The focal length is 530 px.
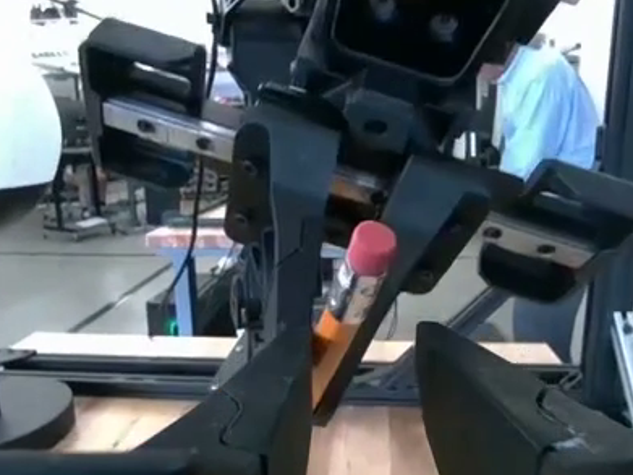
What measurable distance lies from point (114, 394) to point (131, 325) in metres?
2.735

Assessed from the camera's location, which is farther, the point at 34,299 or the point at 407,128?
the point at 34,299

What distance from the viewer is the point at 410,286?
0.554 feet

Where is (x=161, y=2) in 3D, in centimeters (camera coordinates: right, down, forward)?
(-138.3, -209.2, 476.5)

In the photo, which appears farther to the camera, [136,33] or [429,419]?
[136,33]

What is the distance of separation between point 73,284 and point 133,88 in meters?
4.239

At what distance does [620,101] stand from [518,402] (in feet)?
1.703

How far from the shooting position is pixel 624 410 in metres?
0.529

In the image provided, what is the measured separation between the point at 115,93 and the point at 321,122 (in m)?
0.081

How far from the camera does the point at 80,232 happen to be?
18.350 feet

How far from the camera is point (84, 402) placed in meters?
0.601

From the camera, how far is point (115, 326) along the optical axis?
315.6cm

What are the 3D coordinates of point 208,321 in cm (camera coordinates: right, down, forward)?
(-39.2, 30.7, 190.5)

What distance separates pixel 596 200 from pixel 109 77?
17.1 cm

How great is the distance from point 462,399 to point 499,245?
11.6 cm

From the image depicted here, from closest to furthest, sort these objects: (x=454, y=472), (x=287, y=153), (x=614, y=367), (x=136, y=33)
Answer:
(x=454, y=472) → (x=287, y=153) → (x=136, y=33) → (x=614, y=367)

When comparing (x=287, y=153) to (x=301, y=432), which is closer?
(x=301, y=432)

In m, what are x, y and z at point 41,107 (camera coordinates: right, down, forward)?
(-0.249, -0.117, 0.481)

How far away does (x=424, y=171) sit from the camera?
156mm

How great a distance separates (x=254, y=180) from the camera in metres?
0.178

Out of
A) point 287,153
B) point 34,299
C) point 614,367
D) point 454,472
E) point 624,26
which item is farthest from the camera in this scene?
point 34,299

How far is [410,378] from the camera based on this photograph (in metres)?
0.588

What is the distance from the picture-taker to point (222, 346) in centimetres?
73.0
